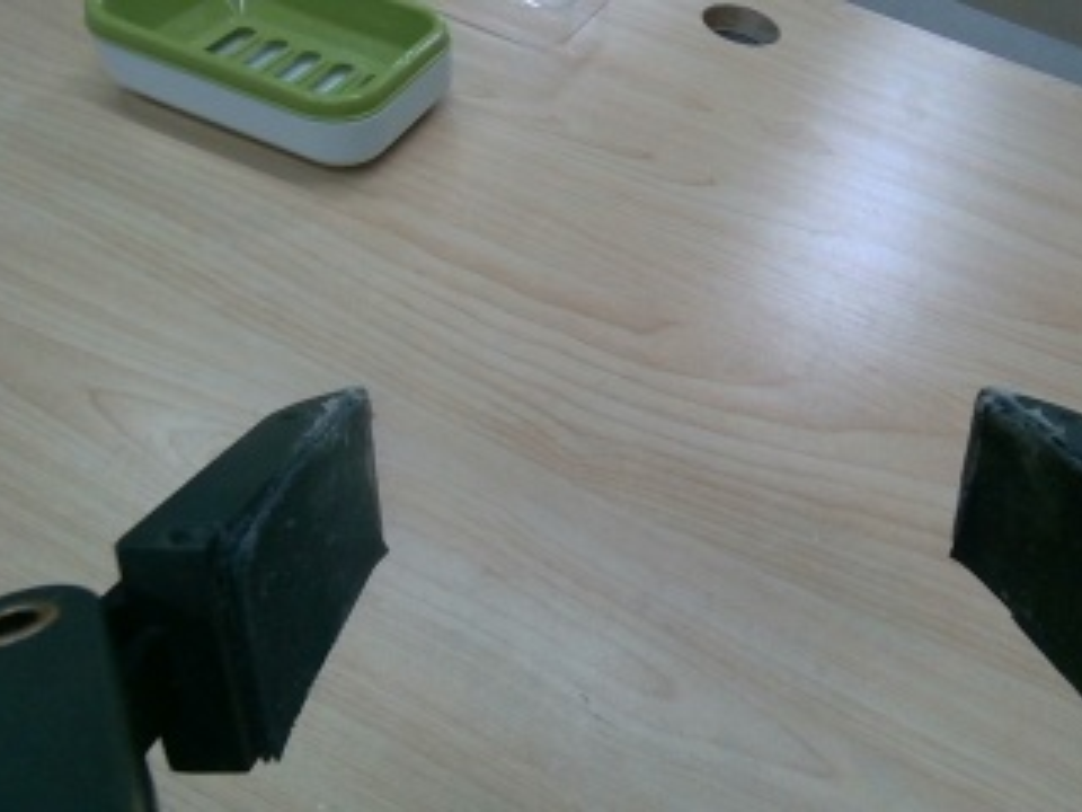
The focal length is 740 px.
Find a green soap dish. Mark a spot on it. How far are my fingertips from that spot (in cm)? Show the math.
Where the fingertips would meet: at (685, 448), depth ~ 11.2 cm
Green soap dish: at (312, 93), depth ~ 28.4 cm
Ahead = object depth - fingertip depth = 28.4 - 11.2 = 17.2 cm
Right of the fingertips ~ -13.1 cm
Down from the fingertips ~ -12.8 cm
Total distance = sqrt(ahead**2 + right**2 + down**2) = sqrt(17.2**2 + (-13.1)**2 + (-12.8)**2) = 25.1 cm
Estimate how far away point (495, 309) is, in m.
0.28
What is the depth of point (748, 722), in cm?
20.4
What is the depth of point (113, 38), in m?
0.29
